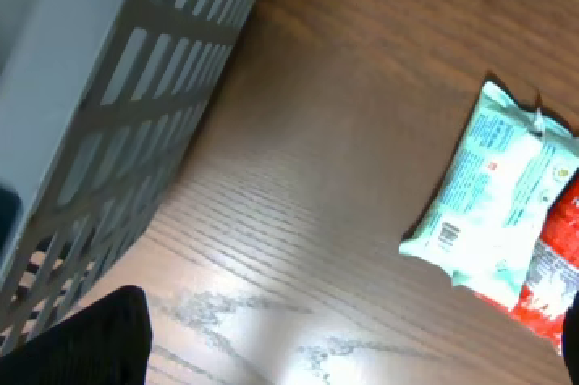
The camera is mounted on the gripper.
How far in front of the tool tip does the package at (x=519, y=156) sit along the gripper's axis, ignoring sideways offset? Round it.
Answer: 0.23m
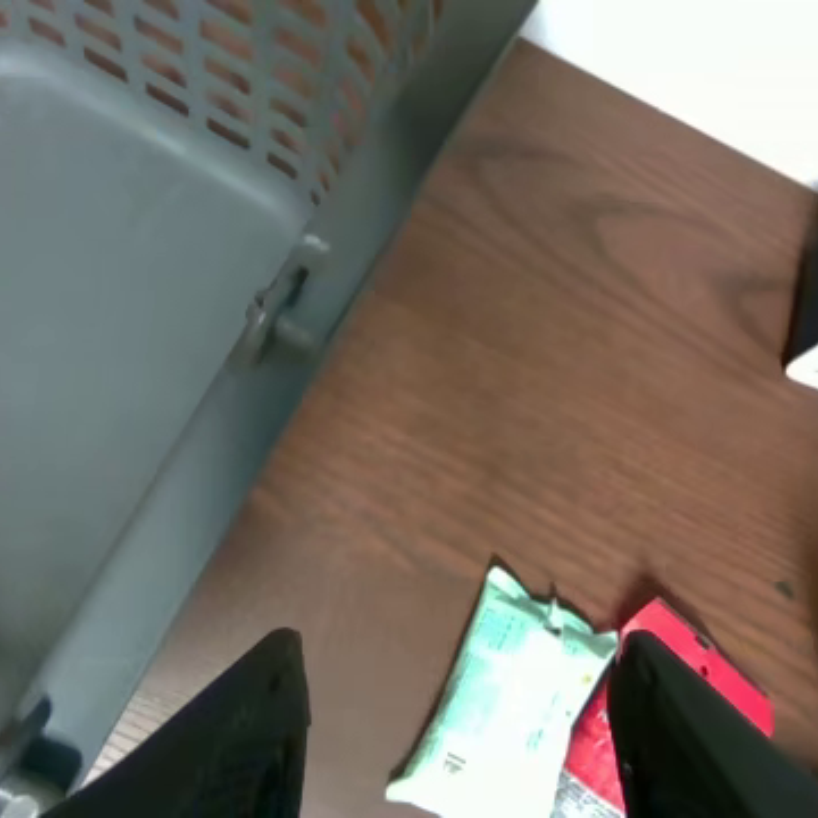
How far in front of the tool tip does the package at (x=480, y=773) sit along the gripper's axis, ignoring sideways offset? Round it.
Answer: 0.19m
